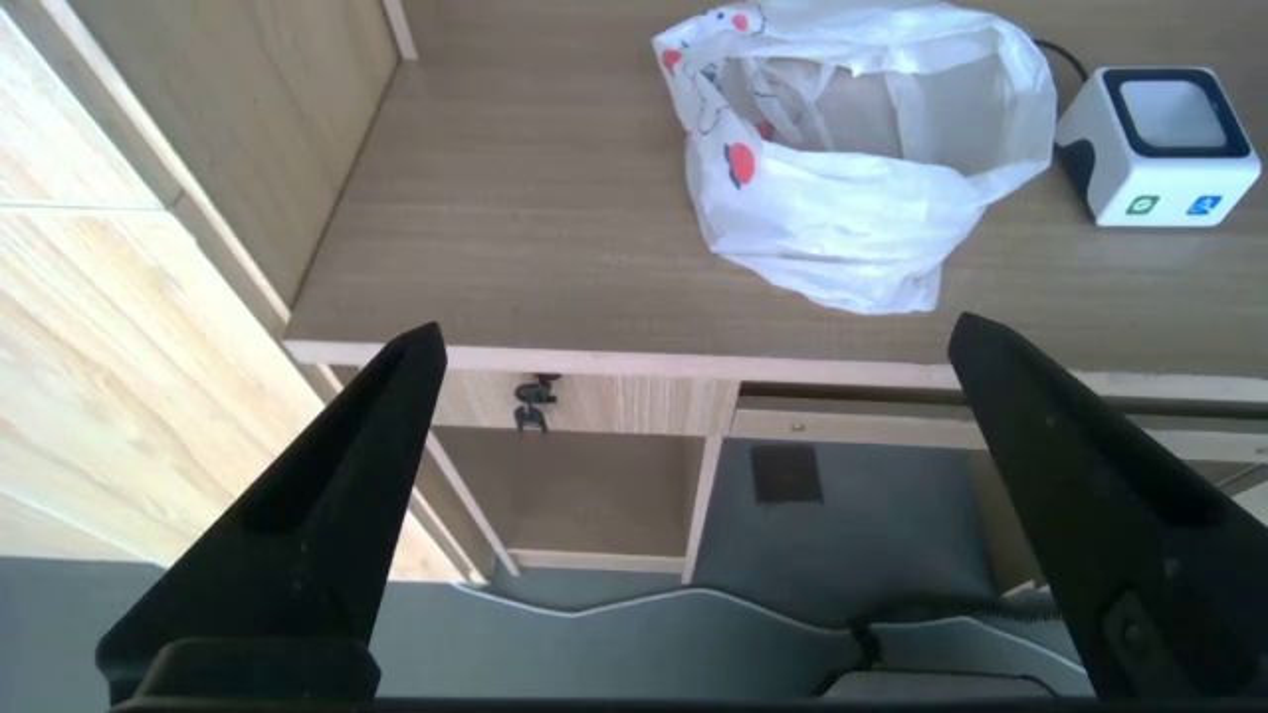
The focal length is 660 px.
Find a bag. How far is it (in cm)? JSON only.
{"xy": [864, 109], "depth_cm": 55.6}
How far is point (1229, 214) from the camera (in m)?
0.503
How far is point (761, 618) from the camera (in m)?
1.002
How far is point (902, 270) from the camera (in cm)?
42.5
